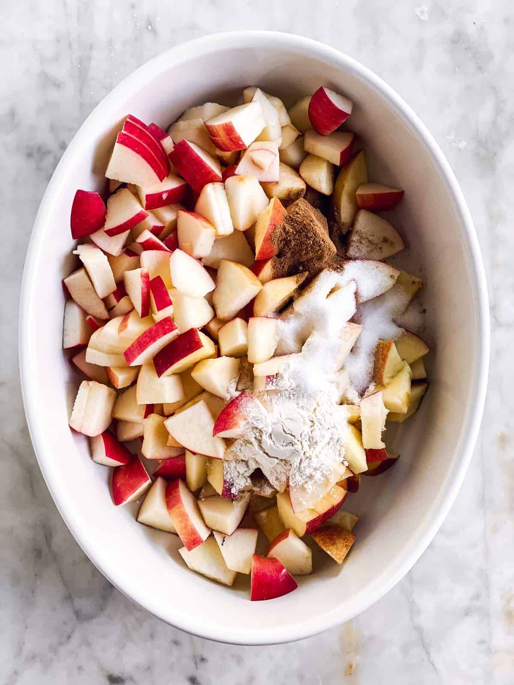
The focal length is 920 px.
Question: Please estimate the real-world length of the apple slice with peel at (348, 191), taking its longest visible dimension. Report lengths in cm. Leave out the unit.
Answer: 4.1

